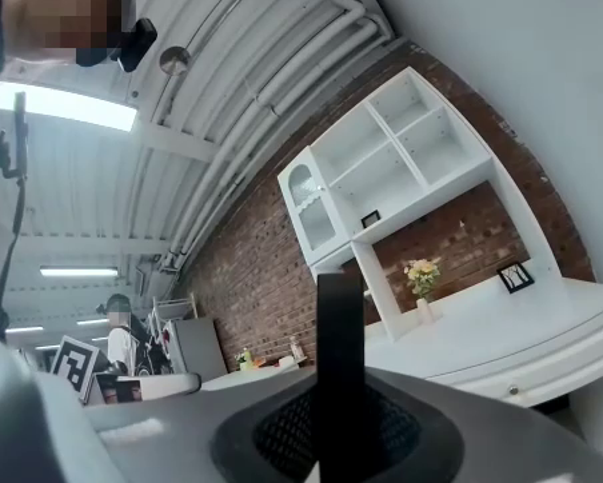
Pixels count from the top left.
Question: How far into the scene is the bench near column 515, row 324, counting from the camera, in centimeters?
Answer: Approximately 31 cm.

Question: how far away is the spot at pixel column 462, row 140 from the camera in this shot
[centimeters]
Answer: 69 cm from the camera.

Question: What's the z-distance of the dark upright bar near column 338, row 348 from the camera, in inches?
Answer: Estimated at 3 in.

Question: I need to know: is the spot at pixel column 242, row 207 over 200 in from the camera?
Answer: no

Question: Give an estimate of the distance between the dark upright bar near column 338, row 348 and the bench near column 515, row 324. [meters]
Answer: 0.59 m

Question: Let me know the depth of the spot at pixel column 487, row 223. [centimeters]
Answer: I'd say 73 cm.

